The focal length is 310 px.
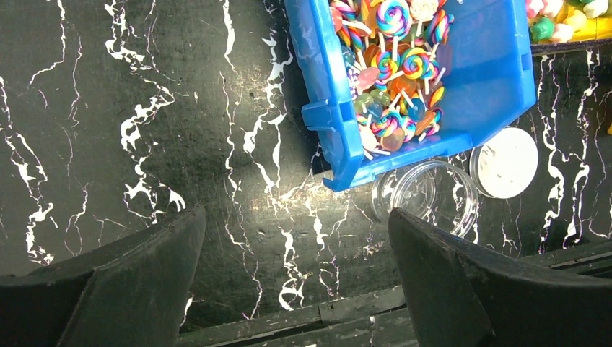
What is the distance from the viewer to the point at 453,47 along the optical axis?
0.27 metres

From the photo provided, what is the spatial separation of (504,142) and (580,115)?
0.405 ft

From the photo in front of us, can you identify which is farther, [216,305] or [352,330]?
[352,330]

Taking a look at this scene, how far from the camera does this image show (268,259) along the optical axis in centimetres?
32.2

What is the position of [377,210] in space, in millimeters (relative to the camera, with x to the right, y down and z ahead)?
(83, 37, 338)

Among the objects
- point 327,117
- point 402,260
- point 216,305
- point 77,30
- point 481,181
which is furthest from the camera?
point 481,181

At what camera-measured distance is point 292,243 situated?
325 mm

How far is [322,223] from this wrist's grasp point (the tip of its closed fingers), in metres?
0.18

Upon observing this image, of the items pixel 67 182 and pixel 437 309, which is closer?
pixel 437 309

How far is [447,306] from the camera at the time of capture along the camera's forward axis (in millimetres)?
90

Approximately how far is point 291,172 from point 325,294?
14.1 centimetres

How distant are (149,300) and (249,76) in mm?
235

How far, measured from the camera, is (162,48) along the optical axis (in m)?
0.27

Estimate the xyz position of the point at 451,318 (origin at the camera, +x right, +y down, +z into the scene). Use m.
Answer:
(0.043, 0.041, 0.088)

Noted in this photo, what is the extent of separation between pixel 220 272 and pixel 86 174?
0.15m

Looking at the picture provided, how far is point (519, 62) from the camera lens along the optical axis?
0.22m

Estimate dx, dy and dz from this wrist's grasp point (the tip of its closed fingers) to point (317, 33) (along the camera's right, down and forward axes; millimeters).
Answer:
(13, -107, 45)

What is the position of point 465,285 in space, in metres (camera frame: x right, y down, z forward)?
(0.043, 0.028, 0.081)

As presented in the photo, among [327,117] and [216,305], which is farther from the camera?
[216,305]

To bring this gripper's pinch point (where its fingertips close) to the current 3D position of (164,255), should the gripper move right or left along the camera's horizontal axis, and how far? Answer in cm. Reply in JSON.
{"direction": "left", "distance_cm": 4.4}

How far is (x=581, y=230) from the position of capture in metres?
0.41

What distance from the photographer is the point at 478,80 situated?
26.0 cm

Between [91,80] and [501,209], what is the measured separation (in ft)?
1.49

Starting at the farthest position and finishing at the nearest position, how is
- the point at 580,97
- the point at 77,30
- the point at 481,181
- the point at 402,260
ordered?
the point at 580,97
the point at 481,181
the point at 77,30
the point at 402,260

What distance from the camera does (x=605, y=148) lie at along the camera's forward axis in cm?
39.4

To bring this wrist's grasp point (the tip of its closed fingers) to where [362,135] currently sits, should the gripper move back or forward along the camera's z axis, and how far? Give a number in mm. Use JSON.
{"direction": "forward", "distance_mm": 132}

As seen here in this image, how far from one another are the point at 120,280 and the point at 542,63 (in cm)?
45.4
